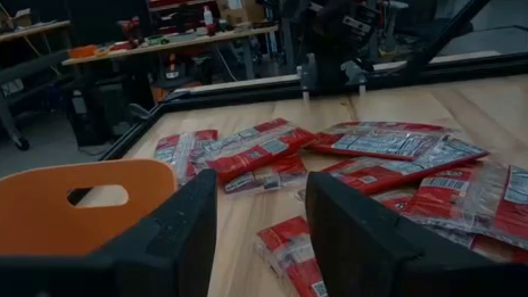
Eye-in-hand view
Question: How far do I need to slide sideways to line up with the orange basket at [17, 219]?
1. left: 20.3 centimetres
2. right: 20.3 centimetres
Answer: 1

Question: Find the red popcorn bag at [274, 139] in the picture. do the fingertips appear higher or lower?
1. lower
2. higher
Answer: 1

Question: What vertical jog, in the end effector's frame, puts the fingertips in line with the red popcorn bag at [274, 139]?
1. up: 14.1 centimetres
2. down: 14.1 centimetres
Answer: 2

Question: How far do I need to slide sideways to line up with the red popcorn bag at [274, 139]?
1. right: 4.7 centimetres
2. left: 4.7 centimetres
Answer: 1

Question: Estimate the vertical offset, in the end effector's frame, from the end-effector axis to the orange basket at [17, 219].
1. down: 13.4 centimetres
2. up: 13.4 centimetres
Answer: 1

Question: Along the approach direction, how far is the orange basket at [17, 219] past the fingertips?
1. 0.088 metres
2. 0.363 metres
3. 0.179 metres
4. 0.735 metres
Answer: 3

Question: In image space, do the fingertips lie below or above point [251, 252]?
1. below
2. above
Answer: 2

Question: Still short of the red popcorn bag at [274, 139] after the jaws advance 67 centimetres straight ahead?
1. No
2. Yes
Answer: 1

